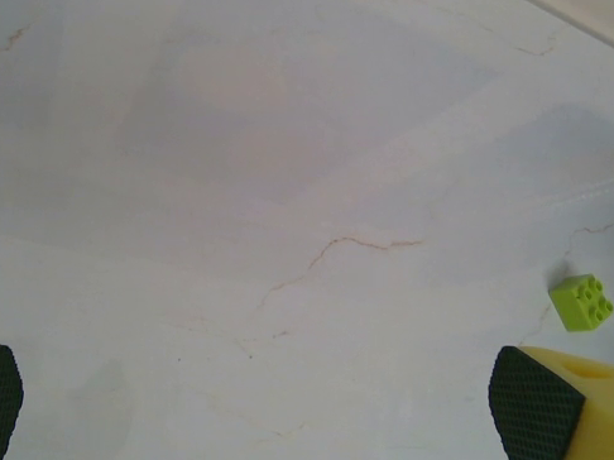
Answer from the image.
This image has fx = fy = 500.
Question: depth from camera for the green brick at pixel (583, 302)
A: 14.0 inches
B: 19.8 inches
Answer: A

Question: width of the green brick at pixel (583, 302)?
A: 1.0 inches
B: 1.4 inches
Answer: B

